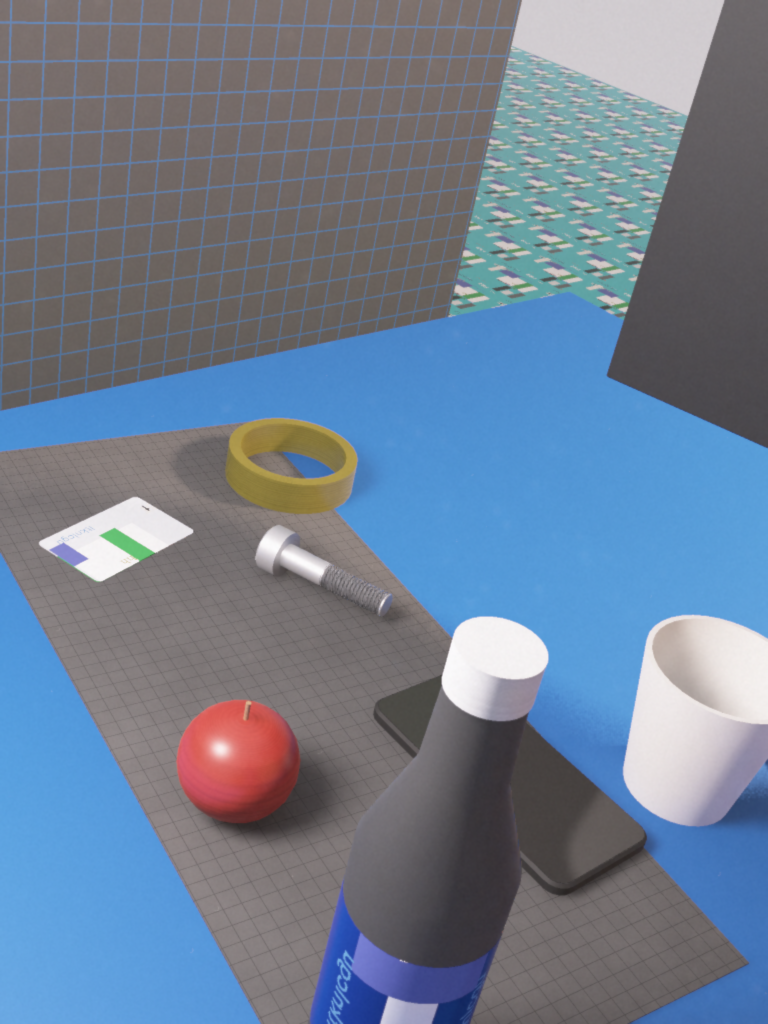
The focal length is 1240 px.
In this image, the card near (116, 539) is behind the cup near (692, 739) by roughly sixteen centimetres.
From where the picture was taken, the bolt near (317, 571) is about seventy-seven centimetres away.
The z-distance from the camera to the bottle near (438, 849) is forty centimetres.
